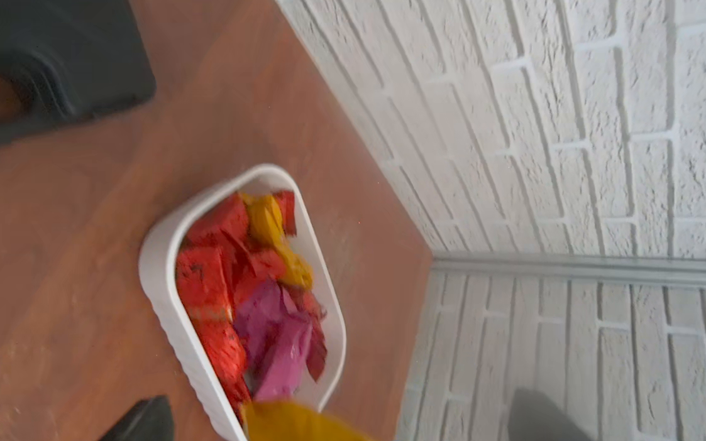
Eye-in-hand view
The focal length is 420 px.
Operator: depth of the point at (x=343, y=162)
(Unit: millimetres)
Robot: It's 627 mm away.
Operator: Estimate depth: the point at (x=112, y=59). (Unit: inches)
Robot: That's 10.8 in.
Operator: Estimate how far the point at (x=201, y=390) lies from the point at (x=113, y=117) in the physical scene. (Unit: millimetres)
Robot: Around 232 mm.
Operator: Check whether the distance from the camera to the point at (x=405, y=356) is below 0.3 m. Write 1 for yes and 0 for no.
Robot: 0
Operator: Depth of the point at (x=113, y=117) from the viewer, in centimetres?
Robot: I'd say 34.2 cm.
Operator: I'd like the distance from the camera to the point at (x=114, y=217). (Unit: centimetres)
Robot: Maybe 34.6 cm.
